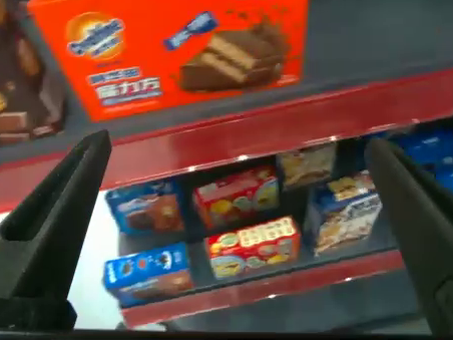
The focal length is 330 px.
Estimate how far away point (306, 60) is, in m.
0.29
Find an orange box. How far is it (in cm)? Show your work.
Position in the image: (163, 43)
Opposite edges: (51, 49), (303, 49)
Size in the image = 303 - 51 = 252 px
Actual size ~ 17.4 cm
Depth = focal length * actual size / size in the image = 330 * 17.4 / 252 = 22.8 cm
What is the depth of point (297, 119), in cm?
25.9
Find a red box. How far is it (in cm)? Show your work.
Position in the image: (230, 199)
Opposite edges: (198, 210), (277, 184)
Size in the image = sqrt((277 - 198)**2 + (210 - 184)**2) = 83 px
Actual size ~ 15.3 cm
Depth = focal length * actual size / size in the image = 330 * 15.3 / 83 = 60.8 cm
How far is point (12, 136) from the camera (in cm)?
25.9
